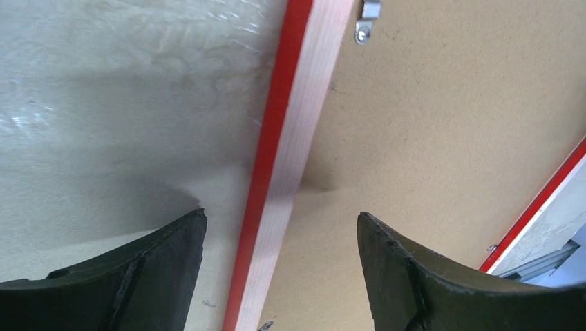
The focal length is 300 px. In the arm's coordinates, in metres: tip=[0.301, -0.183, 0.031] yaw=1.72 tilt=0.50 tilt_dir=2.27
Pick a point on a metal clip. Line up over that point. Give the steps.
Metal clip: pixel (361, 37)
Where the gripper would land: (277, 209)
Offset right in the image: about 0.042 m
Offset up in the image: about 0.079 m
Image right, in the arm's axes = (cos(yaw), sin(yaw)) = (cos(1.72), sin(1.72)) = (-0.149, 0.989)
Image up, in the arm's axes = (-sin(yaw), cos(yaw)) = (-0.989, -0.149)
Move = offset right * image right + offset up * image up = 0.042 * (-0.149, 0.989) + 0.079 * (-0.989, -0.149) = (-0.084, 0.030) m
Target = tip + move = (0.301, -0.183) + (-0.084, 0.030) = (0.217, -0.153) m
Distance to move = sqrt((-0.084)^2 + 0.030^2) = 0.089 m
Lined up to begin with (within 0.02 m)? 0.089 >= 0.02, so no
